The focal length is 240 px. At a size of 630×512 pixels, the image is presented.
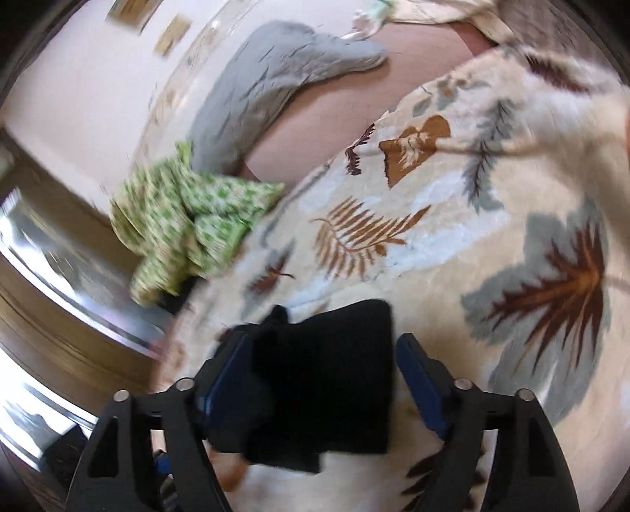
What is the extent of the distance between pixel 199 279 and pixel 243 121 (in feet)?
1.715

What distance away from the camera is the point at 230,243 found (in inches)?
21.71

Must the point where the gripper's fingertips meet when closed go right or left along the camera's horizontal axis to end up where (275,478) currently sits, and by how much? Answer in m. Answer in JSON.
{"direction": "left", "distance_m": 0.045}

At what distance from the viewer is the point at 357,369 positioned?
17.4cm

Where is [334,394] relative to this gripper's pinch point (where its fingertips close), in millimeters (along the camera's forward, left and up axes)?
(41, -10, -58)

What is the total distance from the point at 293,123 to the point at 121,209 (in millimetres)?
534

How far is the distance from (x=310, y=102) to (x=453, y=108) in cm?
32.0

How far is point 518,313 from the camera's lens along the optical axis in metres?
0.118

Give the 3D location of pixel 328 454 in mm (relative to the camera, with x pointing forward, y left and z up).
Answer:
(158, -6, -150)

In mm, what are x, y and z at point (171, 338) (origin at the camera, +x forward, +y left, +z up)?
(705, 518, -231)

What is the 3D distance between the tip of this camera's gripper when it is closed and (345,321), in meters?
0.077

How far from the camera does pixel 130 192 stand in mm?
493

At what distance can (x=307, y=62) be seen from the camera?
1.138ft

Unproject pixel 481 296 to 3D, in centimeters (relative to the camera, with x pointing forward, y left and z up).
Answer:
(14.6, -11.5, -1.8)

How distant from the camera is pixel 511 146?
15.7 cm

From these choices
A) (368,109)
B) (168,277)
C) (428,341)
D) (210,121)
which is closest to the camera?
(428,341)

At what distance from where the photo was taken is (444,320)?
15.9 cm

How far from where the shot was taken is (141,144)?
0.739 metres

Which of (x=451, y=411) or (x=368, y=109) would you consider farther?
(x=368, y=109)

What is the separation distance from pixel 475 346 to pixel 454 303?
0.039 metres

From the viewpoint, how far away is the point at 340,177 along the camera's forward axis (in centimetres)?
39.5

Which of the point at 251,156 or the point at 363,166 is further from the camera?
the point at 251,156

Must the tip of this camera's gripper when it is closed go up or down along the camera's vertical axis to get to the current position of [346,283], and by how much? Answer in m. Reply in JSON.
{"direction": "up", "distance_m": 0.024}

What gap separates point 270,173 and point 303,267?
359 mm

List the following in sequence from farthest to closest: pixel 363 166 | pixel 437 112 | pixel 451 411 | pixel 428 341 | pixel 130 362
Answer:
pixel 130 362, pixel 363 166, pixel 437 112, pixel 428 341, pixel 451 411

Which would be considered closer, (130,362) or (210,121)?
(210,121)

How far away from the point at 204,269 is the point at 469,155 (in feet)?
2.246
